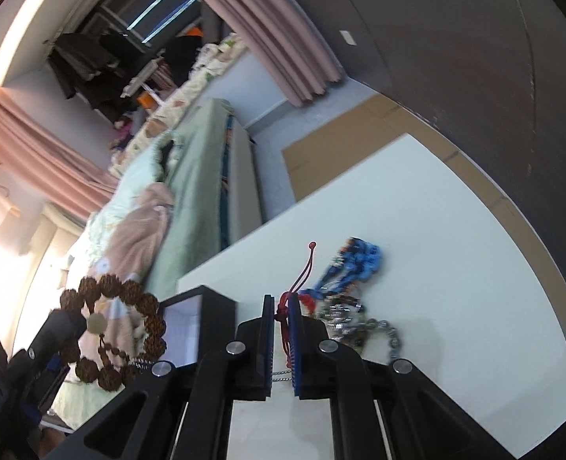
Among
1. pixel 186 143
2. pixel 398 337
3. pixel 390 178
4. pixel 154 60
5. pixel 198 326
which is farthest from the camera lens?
pixel 154 60

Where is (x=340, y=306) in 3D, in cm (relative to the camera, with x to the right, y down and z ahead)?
(5.5, 7.3, 21.7)

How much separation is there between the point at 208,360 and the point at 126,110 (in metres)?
2.834

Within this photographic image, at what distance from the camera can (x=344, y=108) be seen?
1.272m

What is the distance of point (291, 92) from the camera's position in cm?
141.1

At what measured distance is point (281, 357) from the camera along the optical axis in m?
0.220

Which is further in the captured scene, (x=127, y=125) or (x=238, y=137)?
(x=127, y=125)

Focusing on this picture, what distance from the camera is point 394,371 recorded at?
0.062 metres

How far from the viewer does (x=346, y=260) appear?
0.764ft

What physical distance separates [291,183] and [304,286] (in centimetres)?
94.7

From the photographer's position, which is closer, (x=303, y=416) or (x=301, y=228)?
(x=303, y=416)

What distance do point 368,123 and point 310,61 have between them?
2.172 ft

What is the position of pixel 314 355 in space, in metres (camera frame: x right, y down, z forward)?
(0.011, 0.045, 0.078)

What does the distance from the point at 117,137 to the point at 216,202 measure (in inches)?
88.96

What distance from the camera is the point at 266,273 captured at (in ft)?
0.985

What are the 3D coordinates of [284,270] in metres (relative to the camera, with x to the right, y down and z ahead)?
(0.002, 0.048, 0.286)

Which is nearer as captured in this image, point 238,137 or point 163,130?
point 238,137

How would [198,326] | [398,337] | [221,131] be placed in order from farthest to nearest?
[221,131]
[198,326]
[398,337]

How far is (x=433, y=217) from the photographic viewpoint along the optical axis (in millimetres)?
205

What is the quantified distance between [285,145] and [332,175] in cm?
51.5

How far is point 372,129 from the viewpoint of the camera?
1032mm

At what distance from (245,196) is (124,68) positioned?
95.82 inches

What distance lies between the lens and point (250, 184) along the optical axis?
109.0 centimetres
